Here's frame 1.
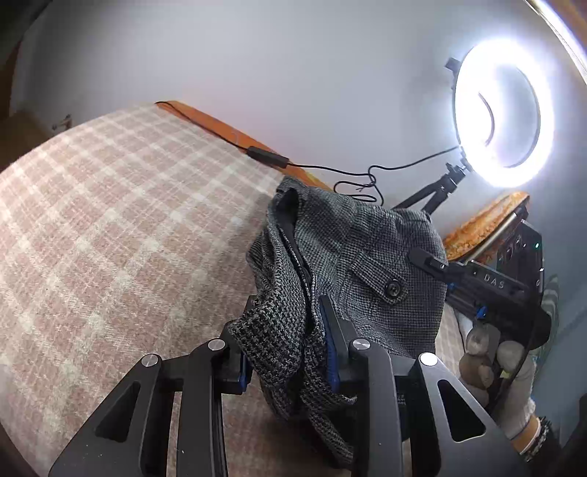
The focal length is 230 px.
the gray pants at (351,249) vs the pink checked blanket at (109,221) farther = the gray pants
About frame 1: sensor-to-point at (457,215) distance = 38.7 centimeters
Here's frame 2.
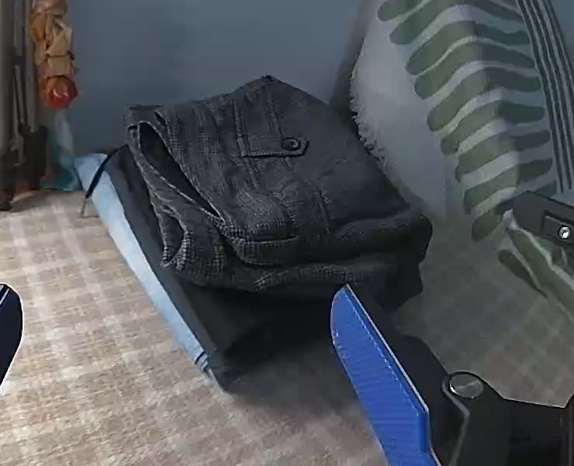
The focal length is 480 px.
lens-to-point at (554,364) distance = 45.8 centimeters
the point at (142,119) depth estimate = 40.6 centimeters
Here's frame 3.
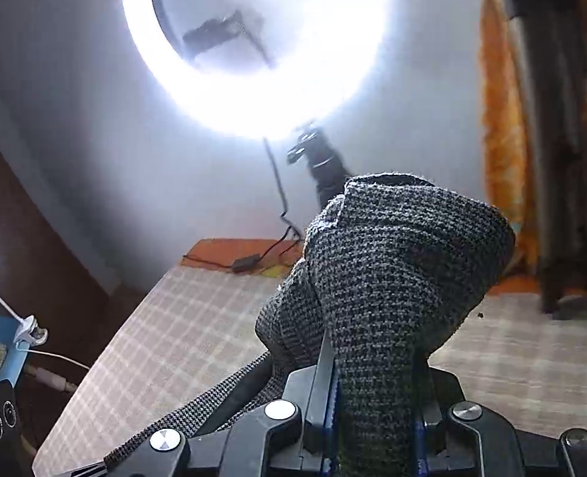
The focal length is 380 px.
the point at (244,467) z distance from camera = 6.0 centimeters
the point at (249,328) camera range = 47.3 centimeters
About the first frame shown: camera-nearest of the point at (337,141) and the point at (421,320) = the point at (421,320)
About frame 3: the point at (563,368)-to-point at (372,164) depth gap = 15.8 centimeters
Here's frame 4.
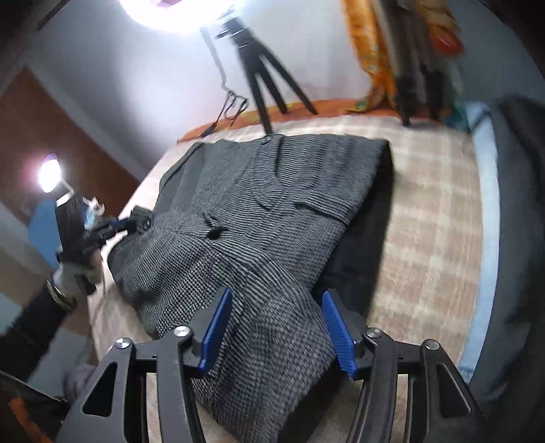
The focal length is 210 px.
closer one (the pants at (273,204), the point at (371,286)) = the point at (371,286)
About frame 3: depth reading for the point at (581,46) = 14.4 centimeters
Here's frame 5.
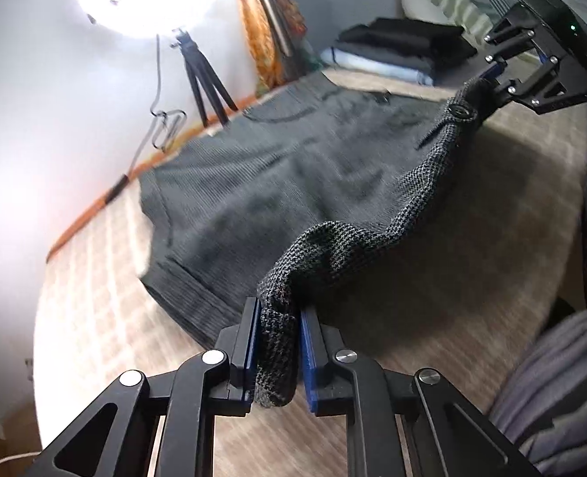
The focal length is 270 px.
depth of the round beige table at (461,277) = 17.6 centimeters
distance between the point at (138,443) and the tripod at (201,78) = 50.2 centimeters
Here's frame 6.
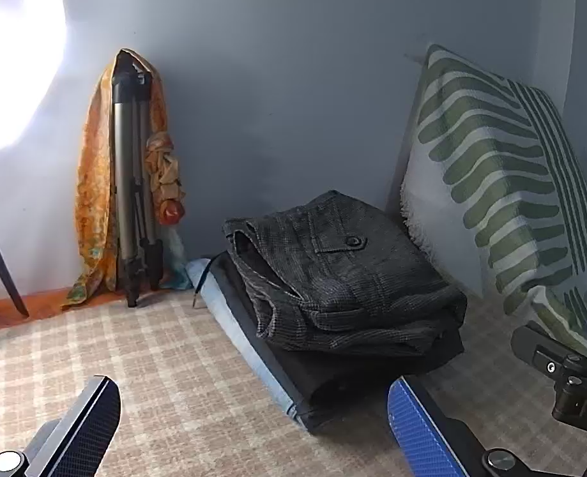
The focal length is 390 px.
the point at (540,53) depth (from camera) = 89.3 centimeters
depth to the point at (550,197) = 73.2 centimeters
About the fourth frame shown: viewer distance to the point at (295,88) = 26.3 centimeters
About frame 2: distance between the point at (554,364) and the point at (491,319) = 9.6 centimeters
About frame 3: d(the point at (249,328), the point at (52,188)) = 142.8 centimeters
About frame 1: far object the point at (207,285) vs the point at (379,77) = the point at (379,77)
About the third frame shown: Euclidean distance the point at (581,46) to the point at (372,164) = 25.8 centimeters
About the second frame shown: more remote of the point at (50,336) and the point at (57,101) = the point at (57,101)
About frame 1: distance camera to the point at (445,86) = 24.2 centimeters
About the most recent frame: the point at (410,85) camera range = 70.0 centimeters
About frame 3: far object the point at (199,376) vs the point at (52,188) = the point at (52,188)
